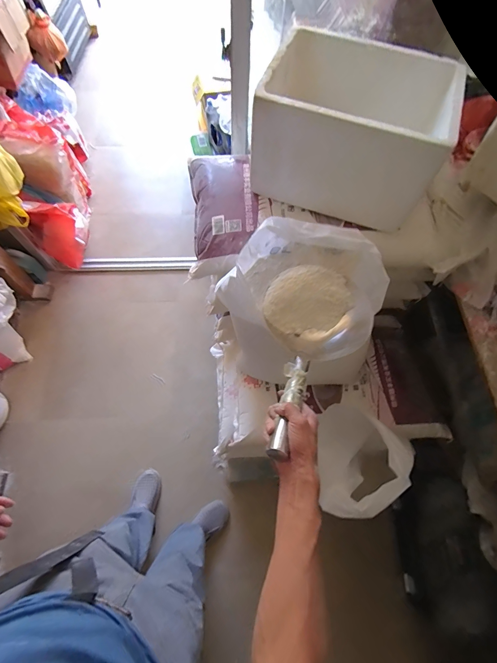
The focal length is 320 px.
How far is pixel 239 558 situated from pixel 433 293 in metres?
1.340

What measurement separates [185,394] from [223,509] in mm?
523

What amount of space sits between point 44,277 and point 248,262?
1.397m

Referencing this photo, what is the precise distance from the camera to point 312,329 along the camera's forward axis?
0.735 metres

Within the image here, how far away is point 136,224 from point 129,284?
1.202 feet

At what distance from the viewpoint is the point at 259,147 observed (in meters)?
0.765

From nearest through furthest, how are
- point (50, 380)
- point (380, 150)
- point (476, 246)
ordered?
point (380, 150), point (476, 246), point (50, 380)

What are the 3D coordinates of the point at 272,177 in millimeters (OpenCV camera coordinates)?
(62, -392, 807)

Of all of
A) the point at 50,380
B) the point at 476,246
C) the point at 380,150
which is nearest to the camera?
the point at 380,150

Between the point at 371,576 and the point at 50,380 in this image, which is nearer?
the point at 371,576

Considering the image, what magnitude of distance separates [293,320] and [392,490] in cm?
45.9

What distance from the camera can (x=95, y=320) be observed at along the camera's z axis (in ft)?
5.377

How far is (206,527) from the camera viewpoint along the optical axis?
1.227 metres

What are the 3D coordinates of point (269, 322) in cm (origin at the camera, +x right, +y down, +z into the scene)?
(4.5, -1.9, 68.8)

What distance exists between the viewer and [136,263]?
1.730 meters

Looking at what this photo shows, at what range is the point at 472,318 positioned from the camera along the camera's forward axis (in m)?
0.889

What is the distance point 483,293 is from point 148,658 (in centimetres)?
104.7

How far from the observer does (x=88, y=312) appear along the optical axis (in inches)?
64.39

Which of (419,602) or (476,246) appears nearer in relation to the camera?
(476,246)

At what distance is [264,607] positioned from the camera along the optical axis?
397 millimetres

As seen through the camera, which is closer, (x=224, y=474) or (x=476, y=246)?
(x=476, y=246)

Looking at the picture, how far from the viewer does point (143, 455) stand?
1386mm

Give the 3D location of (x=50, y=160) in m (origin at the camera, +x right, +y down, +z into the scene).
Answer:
(-0.886, -0.765, 1.415)
